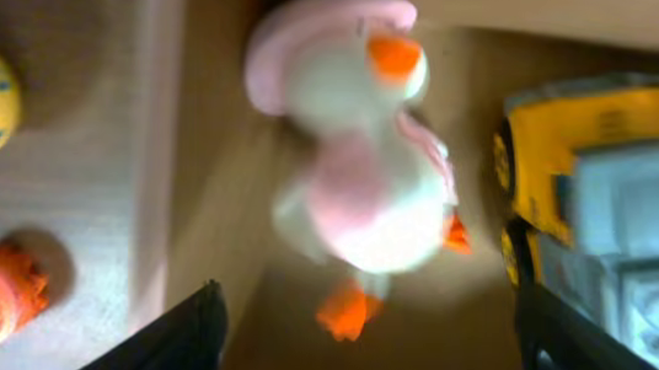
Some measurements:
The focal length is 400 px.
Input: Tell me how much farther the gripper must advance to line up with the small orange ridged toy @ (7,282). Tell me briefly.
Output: 0.098 m or so.
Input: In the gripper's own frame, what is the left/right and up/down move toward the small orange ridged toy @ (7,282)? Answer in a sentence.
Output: You'd move 0.196 m to the left and 0.082 m down.
